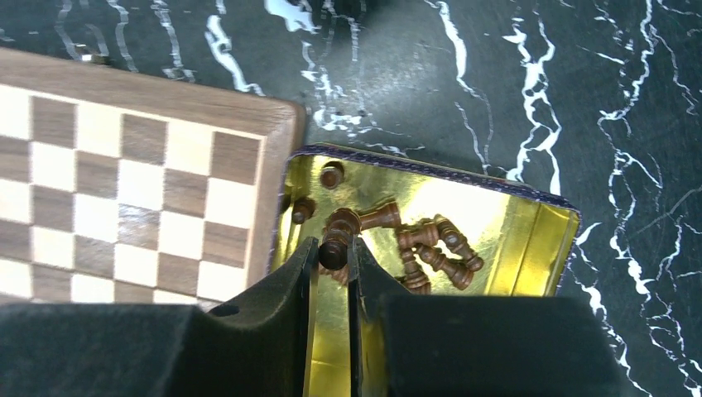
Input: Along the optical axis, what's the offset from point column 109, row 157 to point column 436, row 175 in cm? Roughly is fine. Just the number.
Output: -4
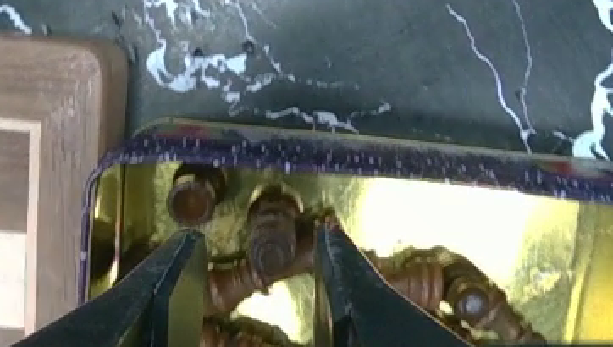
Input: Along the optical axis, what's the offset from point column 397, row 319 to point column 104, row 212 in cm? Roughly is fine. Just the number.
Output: 10
